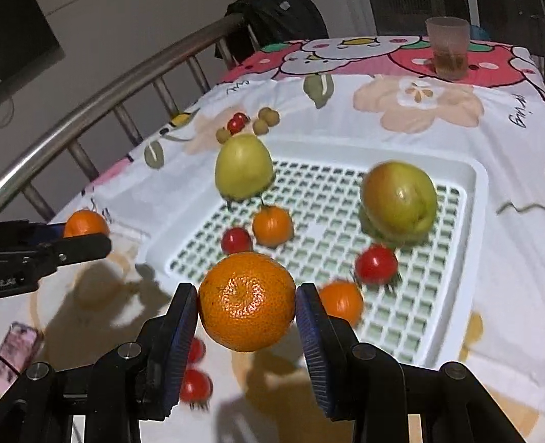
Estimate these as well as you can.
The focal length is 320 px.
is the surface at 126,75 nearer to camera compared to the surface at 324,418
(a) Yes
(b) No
(b) No
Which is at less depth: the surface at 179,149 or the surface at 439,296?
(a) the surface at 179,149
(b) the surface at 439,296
(b) the surface at 439,296
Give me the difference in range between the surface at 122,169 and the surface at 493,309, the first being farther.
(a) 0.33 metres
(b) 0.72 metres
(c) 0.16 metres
(a) 0.33 metres
